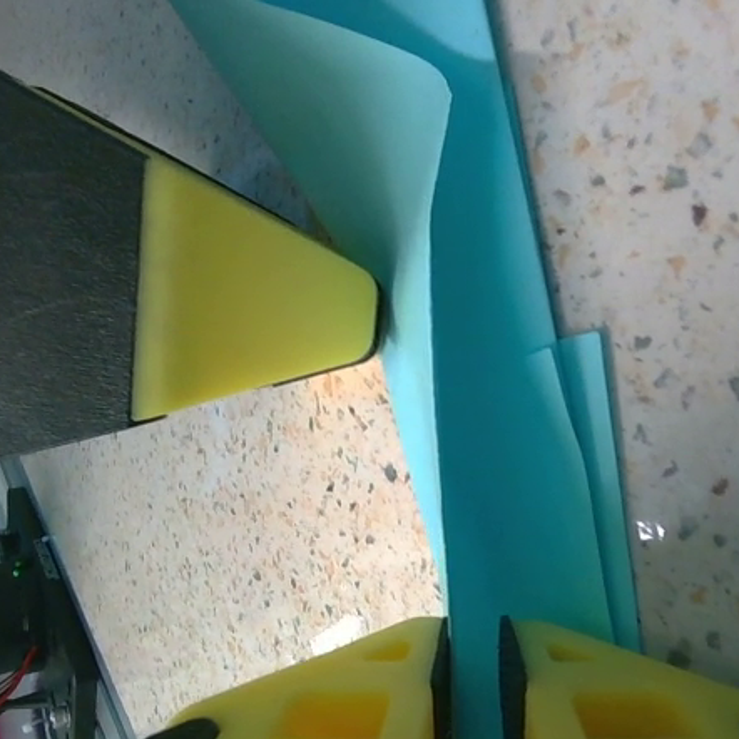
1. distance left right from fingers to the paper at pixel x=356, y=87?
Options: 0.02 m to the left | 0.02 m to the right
0.02 m to the left
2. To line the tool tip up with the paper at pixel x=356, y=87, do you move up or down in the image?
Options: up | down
up
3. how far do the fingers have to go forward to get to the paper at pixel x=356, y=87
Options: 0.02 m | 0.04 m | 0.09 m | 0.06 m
0.06 m
